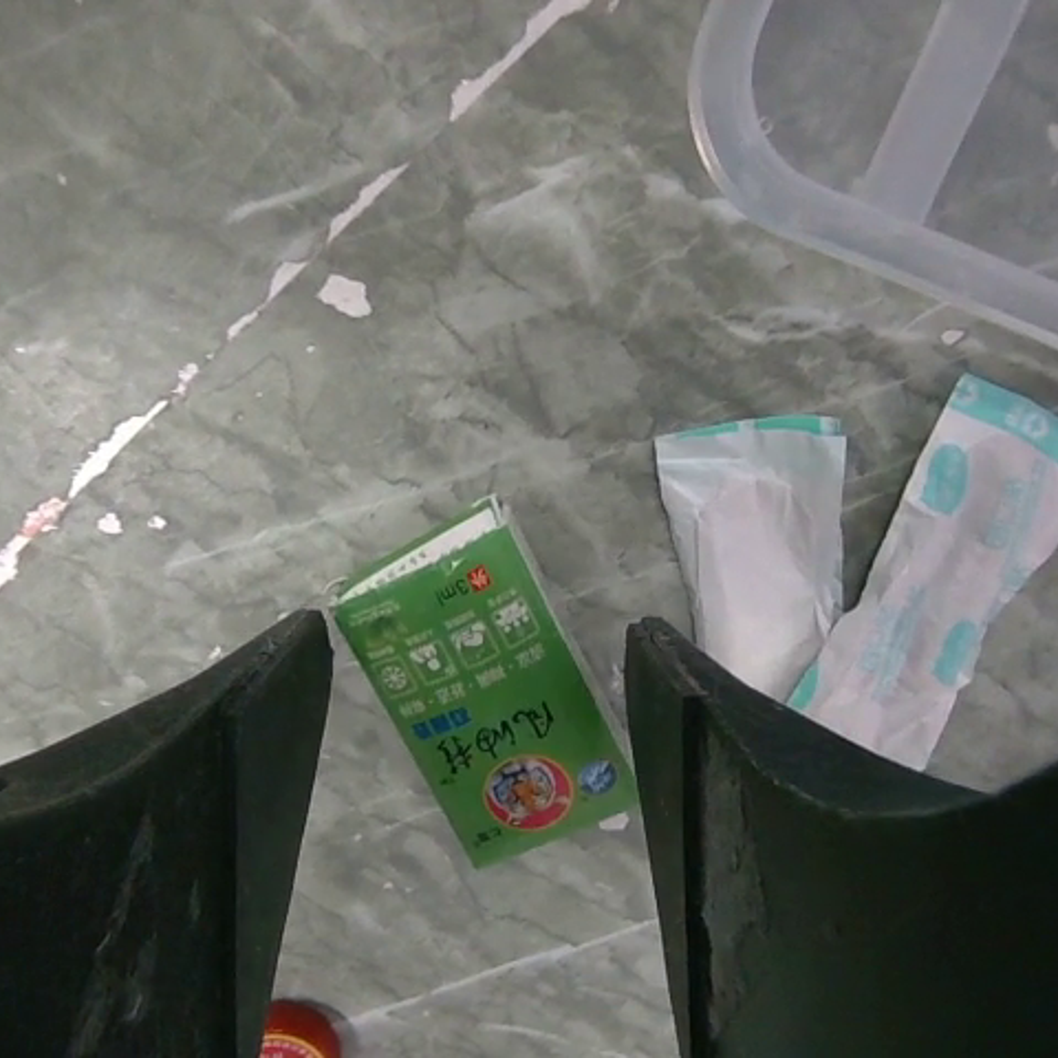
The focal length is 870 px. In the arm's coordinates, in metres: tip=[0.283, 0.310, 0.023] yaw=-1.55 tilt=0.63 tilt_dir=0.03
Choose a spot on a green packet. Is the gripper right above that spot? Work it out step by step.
Green packet: pixel (446, 622)
Spot straight below the gripper: (492, 620)
Gap right in the image ≈ -0.007 m
Gap up in the image ≈ 0.003 m
Image right, in the arm's axes = (cos(yaw), sin(yaw)) = (cos(-1.55), sin(-1.55)) = (0.021, -1.000)
Image up, in the arm's axes = (-sin(yaw), cos(yaw)) = (1.000, 0.021)
Move = gap right · image right + gap up · image up = -0.007 · (0.021, -1.000) + 0.003 · (1.000, 0.021) = (0.003, 0.007) m
Target = tip + move = (0.283, 0.310) + (0.003, 0.007) = (0.286, 0.317) m
Distance to move = √(0.003² + 0.007²) = 0.008 m
Lined up (within 0.02 m)? 0.008 < 0.02, so yes
